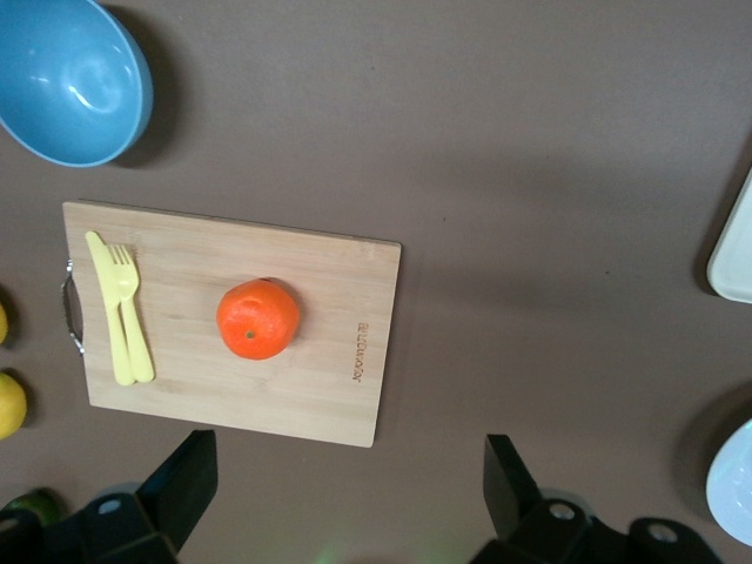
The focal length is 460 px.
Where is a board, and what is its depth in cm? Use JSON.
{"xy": [340, 294], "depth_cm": 45.4}
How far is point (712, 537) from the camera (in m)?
0.554
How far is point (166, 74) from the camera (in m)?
0.402
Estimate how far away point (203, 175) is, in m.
0.433
